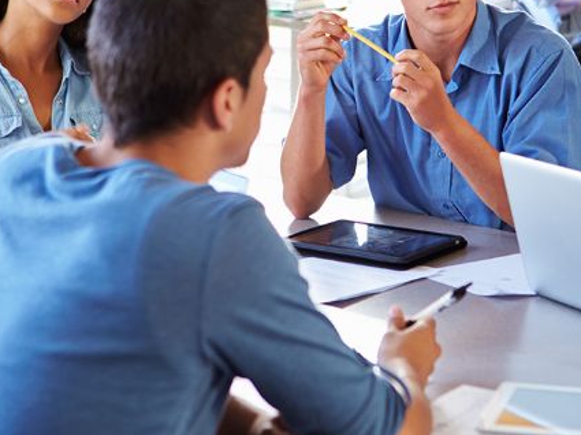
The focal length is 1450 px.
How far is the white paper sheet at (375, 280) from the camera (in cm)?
224.0
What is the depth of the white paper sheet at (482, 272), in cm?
225.0
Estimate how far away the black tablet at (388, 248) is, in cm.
239.6
